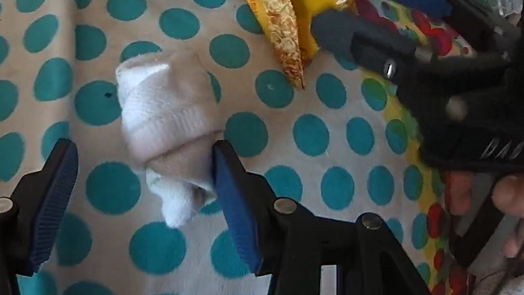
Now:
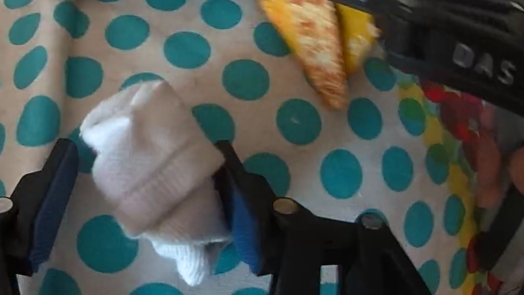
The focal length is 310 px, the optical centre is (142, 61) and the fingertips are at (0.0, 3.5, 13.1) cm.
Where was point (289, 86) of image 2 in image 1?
[265, 59]
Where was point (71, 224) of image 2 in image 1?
[81, 171]
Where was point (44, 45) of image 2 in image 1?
[54, 13]
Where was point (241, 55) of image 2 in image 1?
[226, 30]
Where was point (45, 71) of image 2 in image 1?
[57, 36]
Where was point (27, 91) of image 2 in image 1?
[39, 53]
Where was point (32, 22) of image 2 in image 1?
out of view
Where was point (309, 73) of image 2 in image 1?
[277, 54]
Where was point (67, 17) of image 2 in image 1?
out of view
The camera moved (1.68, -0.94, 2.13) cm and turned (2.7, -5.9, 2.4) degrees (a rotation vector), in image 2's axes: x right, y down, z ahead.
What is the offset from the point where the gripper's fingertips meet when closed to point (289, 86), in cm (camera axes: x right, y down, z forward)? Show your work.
Match in image 1: (265, 59)
Lens distortion: too large to triangulate
Depth ≈ 14.3 cm
Right of the camera ≈ 7.3 cm
Down from the camera ≈ 1.3 cm
From the fingertips = (right, down, depth) − fingertips = (7.3, 1.3, 14.3) − (0.0, 3.5, 13.1) = (7.3, -2.2, 1.2) cm
Between the fingers? no
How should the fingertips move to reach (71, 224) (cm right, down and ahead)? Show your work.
Match in image 1: (81, 171)
Lens distortion: too large to triangulate
Depth ≈ 11.1 cm
Right of the camera ≈ -2.9 cm
Down from the camera ≈ 6.6 cm
From the fingertips = (right, down, depth) − fingertips = (-2.9, 6.6, 11.1) − (0.0, 3.5, 13.1) = (-2.9, 3.1, -2.0) cm
Between the fingers? no
